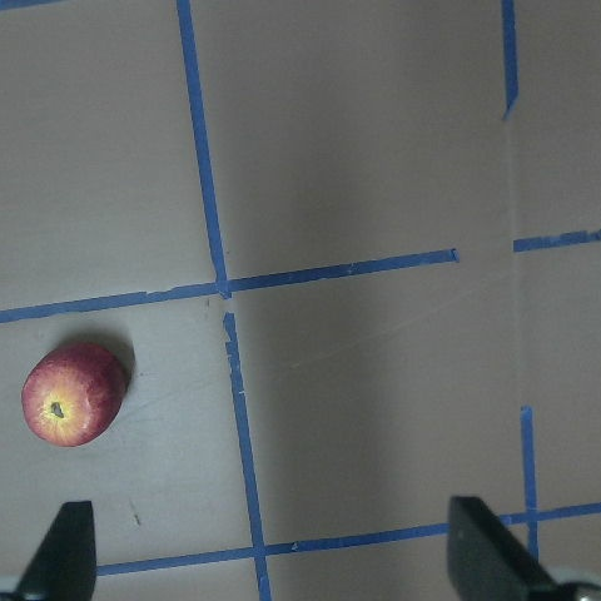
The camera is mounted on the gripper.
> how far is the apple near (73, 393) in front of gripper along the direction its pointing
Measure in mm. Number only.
261
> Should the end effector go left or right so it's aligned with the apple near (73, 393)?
left
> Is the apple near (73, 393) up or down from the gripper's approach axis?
down
